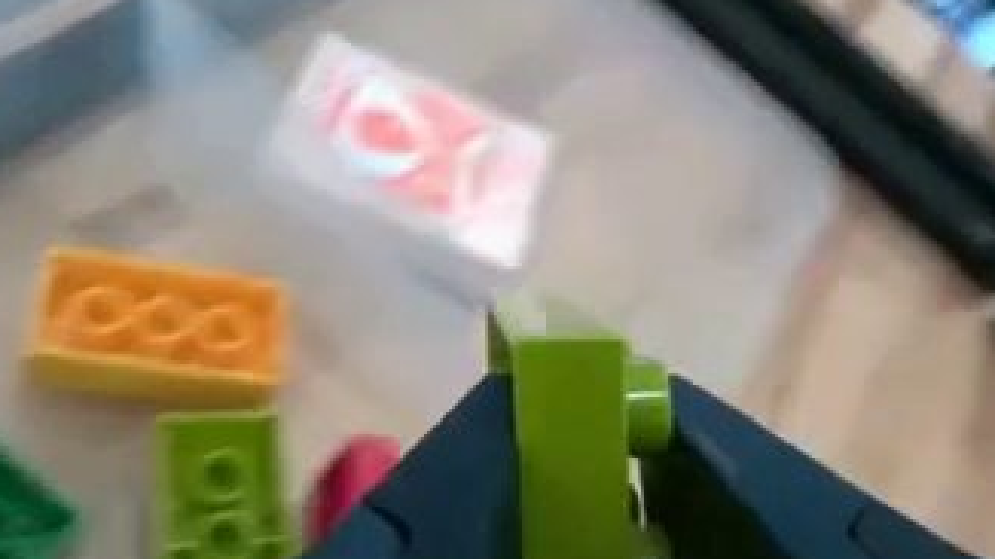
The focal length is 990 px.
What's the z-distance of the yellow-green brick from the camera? 8.6 centimetres
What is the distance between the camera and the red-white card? 33.5 centimetres
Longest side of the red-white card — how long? 9.1 centimetres
